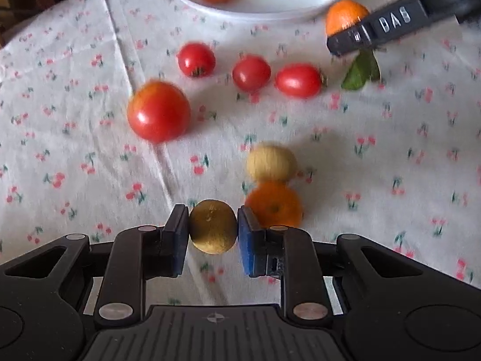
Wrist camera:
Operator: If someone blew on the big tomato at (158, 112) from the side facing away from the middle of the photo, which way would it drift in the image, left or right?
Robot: Right.
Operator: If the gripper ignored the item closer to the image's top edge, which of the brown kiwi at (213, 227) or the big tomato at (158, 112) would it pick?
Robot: The brown kiwi.
